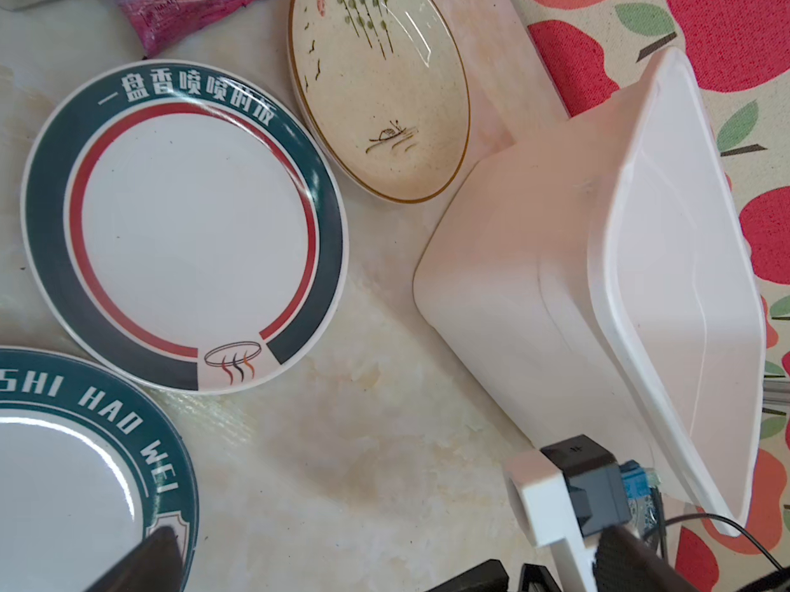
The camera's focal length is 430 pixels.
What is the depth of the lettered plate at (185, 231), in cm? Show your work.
Real span ≈ 17.4 cm
Edges: (184, 61), (184, 390)
Span in pixels = 390 - 61 = 329 px
Depth = focal length * real span / span in pixels = 430 * 17.4 / 329 = 22.7 cm
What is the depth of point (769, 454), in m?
0.796
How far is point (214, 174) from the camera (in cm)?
26.4
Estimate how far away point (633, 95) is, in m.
0.282
